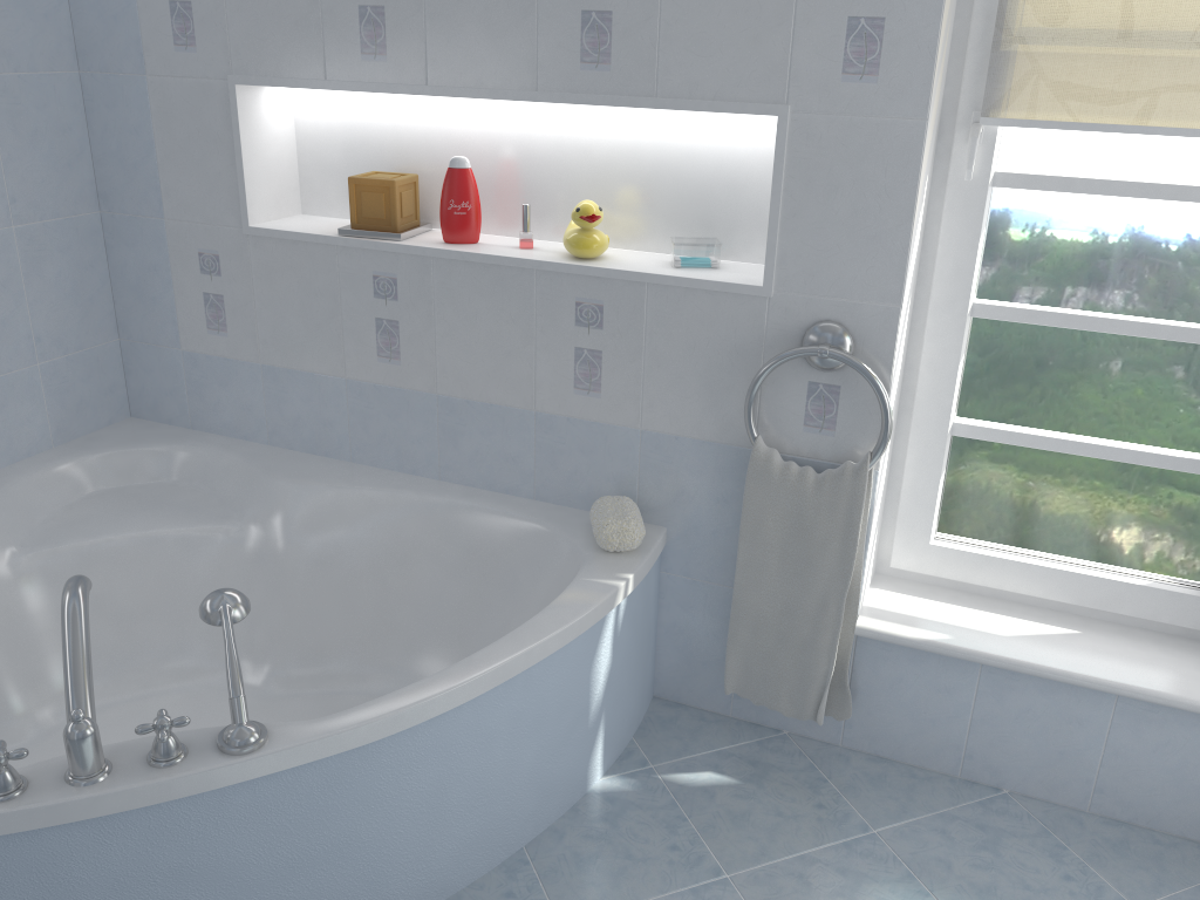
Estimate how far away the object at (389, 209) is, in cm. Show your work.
Opposite edges: (340, 228), (429, 227)
True span ≈ 20.6 cm
Span in pixels = √((429 - 340)² + (228 - 227)²) = 89 px
Focal length ≈ 1040 px
Depth = focal length × true span / span in pixels = 1040 × 20.6 / 89 = 240.7 cm
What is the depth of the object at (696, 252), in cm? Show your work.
Opposite edges: (672, 251), (720, 253)
True span ≈ 10.1 cm
Span in pixels = √((720 - 672)² + (253 - 251)²) = 48 px
Depth = focal length × true span / span in pixels = 1040 × 10.1 / 48 = 218.8 cm
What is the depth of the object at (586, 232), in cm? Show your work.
Opposite edges: (586, 199), (586, 258)
True span ≈ 12.6 cm
Span in pixels = 258 - 199 = 59 px
Depth = focal length × true span / span in pixels = 1040 × 12.6 / 59 = 222.1 cm
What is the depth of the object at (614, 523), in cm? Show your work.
Opposite edges: (617, 495), (617, 552)
True span ≈ 12.2 cm
Span in pixels = 552 - 495 = 57 px
Depth = focal length × true span / span in pixels = 1040 × 12.2 / 57 = 222.6 cm
